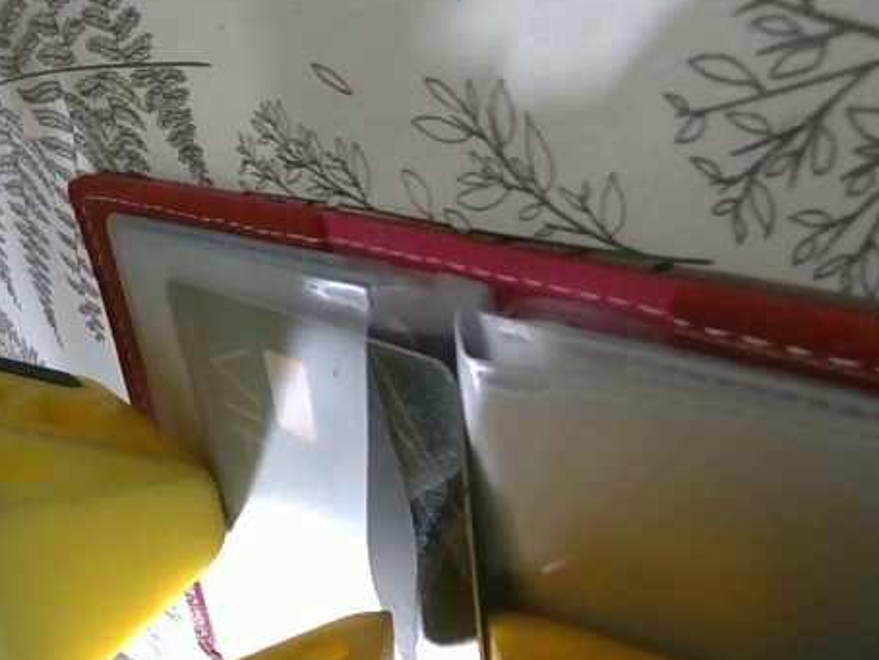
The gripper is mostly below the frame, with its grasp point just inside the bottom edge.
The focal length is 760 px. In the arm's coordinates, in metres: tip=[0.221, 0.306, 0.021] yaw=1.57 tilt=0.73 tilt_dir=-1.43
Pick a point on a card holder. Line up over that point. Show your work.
Card holder: at (852, 349)
Going straight down, the gripper lands at: (444, 642)
Gap right in the image ≈ 0.033 m
Gap up in the image ≈ 0.051 m
Image right, in the arm's axes = (cos(yaw), sin(yaw)) = (cos(1.57), sin(1.57)) = (0.001, 1.000)
Image up, in the arm's axes = (-sin(yaw), cos(yaw)) = (-1.000, 0.001)
Move = gap right × image right + gap up × image up = 0.033 × (0.001, 1.000) + 0.051 × (-1.000, 0.001) = (-0.051, 0.033) m
Target = tip + move = (0.221, 0.306) + (-0.051, 0.033) = (0.170, 0.339) m
Distance to move = √((-0.051)² + 0.033²) = 0.061 m
Lined up before moving (within 0.02 m)? 0.061 ≥ 0.02, so no
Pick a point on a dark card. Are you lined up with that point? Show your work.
Dark card: at (430, 455)
Going straight down, the gripper lands at: (444, 642)
Gap right in the image ≈ -0.002 m
Gap up in the image ≈ 0.028 m
Image right, in the arm's axes = (cos(yaw), sin(yaw)) = (cos(1.57), sin(1.57)) = (0.001, 1.000)
Image up, in the arm's axes = (-sin(yaw), cos(yaw)) = (-1.000, 0.001)
Move = gap right × image right + gap up × image up = -0.002 × (0.001, 1.000) + 0.028 × (-1.000, 0.001) = (-0.028, -0.002) m
Target = tip + move = (0.221, 0.306) + (-0.028, -0.002) = (0.193, 0.304) m
Distance to move = √((-0.028)² + (-0.002)²) = 0.028 m
Lined up (within 0.02 m)? 0.028 ≥ 0.02, so no
